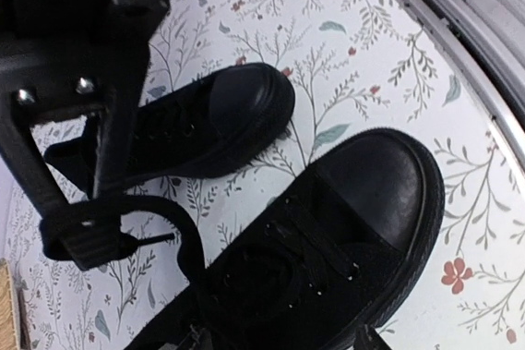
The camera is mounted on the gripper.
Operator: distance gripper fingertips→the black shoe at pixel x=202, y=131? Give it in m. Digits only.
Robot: 0.153
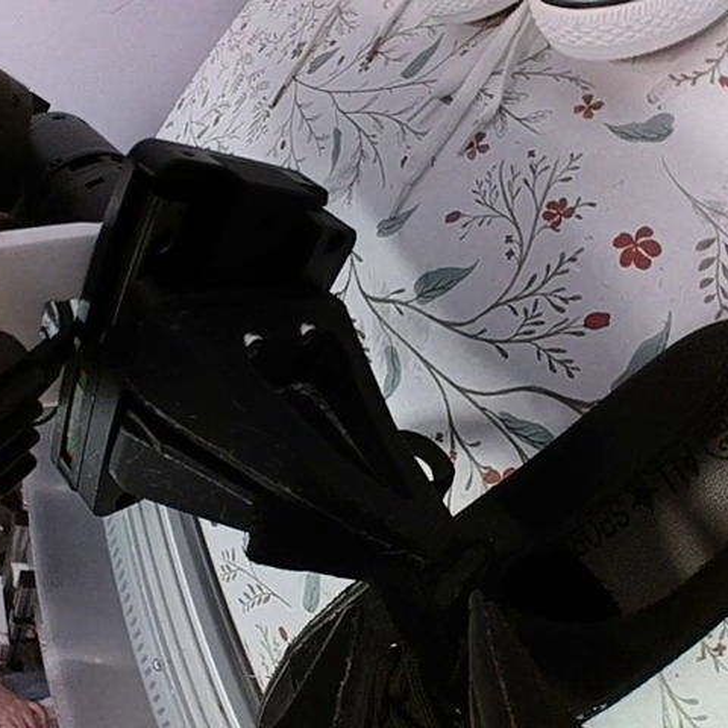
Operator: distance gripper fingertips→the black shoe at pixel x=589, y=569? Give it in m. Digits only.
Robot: 0.057
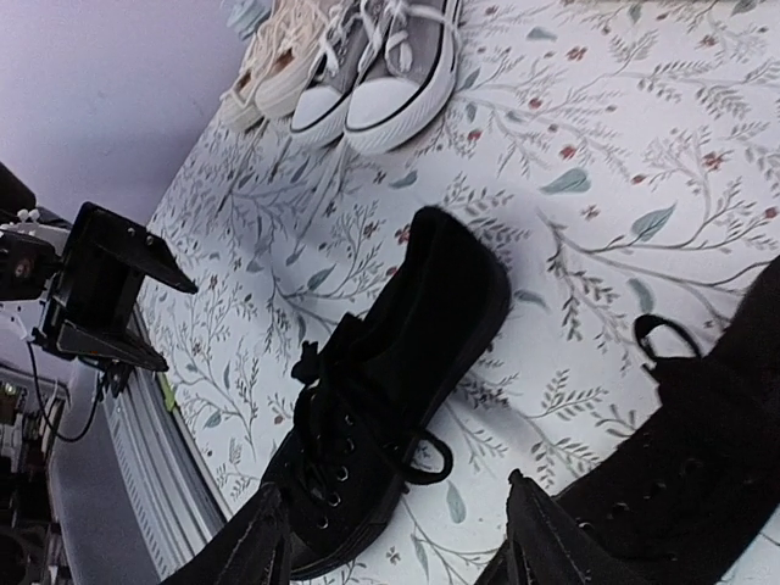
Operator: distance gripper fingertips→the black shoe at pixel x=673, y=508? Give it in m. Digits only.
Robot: 0.106
